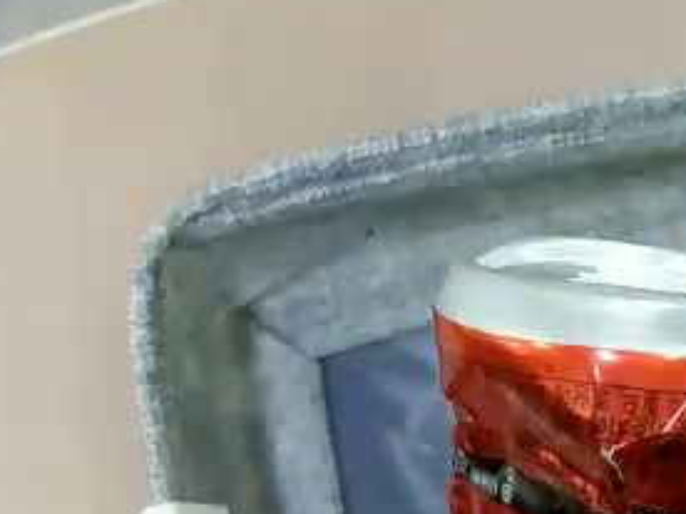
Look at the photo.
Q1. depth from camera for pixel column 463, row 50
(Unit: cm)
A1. 35.6 cm

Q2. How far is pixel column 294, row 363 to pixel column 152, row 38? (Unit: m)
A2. 0.172 m

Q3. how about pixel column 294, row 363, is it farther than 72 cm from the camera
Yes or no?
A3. no

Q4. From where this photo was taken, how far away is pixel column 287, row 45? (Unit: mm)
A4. 378 mm

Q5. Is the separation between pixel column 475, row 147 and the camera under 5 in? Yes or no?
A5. no

